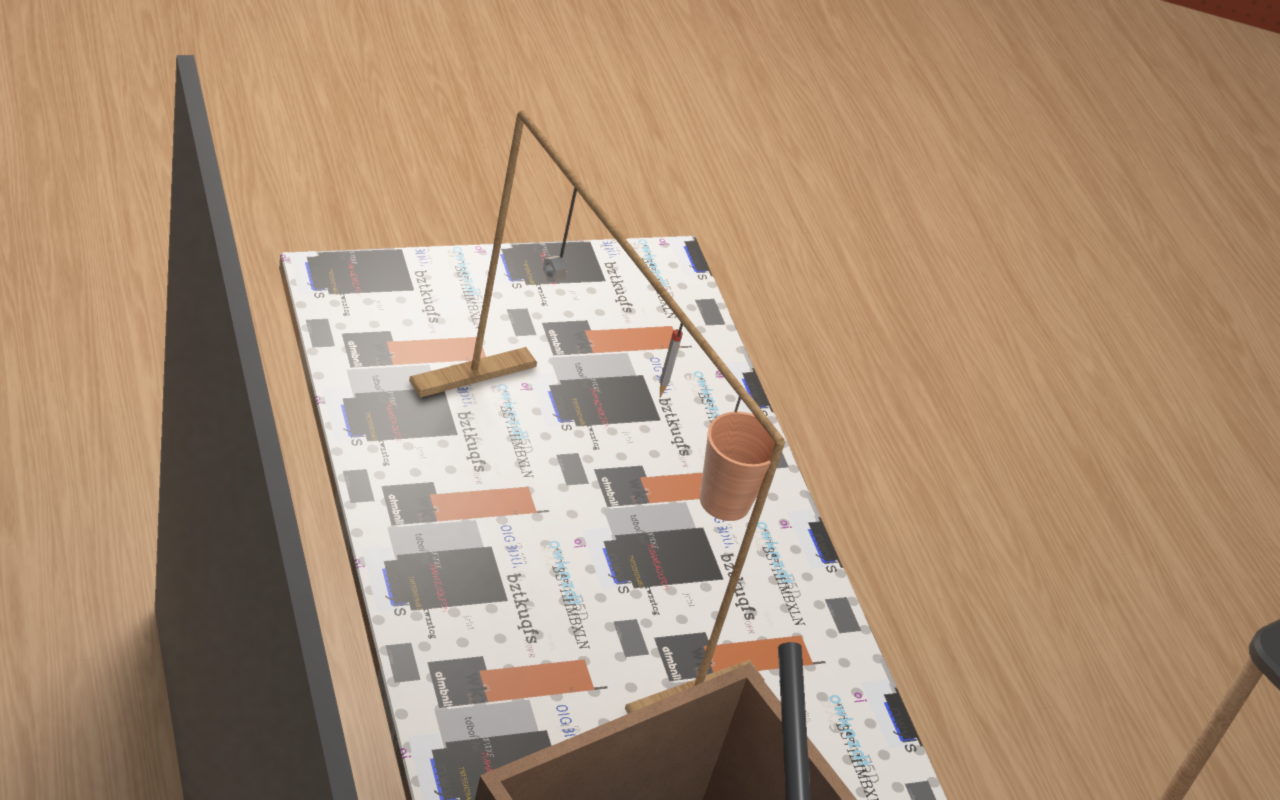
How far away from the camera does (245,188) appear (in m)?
3.742

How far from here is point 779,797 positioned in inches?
76.98

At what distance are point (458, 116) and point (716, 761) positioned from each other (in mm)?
2225

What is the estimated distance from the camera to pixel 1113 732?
3.202 meters

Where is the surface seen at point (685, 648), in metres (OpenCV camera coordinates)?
(0.050, 0.273, 2.245)

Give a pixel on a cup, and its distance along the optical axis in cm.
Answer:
(734, 465), 193.6 cm

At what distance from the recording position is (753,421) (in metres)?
1.988

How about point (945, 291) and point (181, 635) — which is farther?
point (945, 291)

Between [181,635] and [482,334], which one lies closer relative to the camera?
[482,334]

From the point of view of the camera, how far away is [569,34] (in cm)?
429.4

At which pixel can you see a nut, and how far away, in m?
(554, 269), 2.211 m

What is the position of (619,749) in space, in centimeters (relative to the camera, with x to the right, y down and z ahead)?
(-1.9, 32.4, 189.8)

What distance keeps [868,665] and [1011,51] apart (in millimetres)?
2602

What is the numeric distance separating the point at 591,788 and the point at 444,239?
1.965 meters

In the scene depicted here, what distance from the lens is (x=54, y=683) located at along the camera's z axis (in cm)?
289.5

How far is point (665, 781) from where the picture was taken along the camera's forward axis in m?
2.003

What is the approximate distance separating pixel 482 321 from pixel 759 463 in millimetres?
541

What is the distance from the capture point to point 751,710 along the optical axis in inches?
76.97
